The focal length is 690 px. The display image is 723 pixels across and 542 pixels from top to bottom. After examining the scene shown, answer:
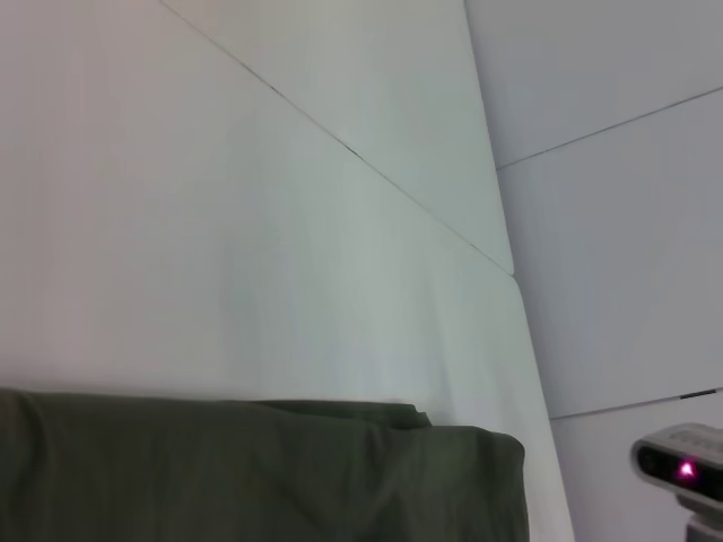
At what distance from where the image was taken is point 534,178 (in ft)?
3.34

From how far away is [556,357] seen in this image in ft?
3.12

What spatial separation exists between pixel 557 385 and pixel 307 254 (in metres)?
0.59

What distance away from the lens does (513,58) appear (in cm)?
107.3

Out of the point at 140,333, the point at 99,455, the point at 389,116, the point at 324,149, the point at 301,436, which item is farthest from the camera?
the point at 389,116

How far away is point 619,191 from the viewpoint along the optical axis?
3.123ft

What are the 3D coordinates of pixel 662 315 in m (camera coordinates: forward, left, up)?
(0.894, -0.397, -0.051)

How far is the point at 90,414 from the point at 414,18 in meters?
0.74

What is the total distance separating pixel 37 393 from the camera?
0.23 metres

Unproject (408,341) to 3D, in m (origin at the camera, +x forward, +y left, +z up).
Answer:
(0.578, -0.046, -0.055)

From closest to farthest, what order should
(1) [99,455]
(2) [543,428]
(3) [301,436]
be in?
(1) [99,455], (3) [301,436], (2) [543,428]

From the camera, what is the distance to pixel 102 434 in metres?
0.25

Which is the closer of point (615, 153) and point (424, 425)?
point (424, 425)

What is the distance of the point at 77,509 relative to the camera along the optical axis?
230 mm

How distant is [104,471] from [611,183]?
865 millimetres

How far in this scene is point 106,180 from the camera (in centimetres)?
32.1

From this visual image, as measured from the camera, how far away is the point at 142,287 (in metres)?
0.32

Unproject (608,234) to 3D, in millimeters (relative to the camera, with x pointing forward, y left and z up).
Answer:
(949, -348, 57)

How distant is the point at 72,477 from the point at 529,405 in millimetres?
699

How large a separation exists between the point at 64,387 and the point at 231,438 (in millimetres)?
90

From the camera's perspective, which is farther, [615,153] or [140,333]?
[615,153]

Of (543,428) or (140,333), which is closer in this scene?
(140,333)

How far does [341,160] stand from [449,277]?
0.709 ft
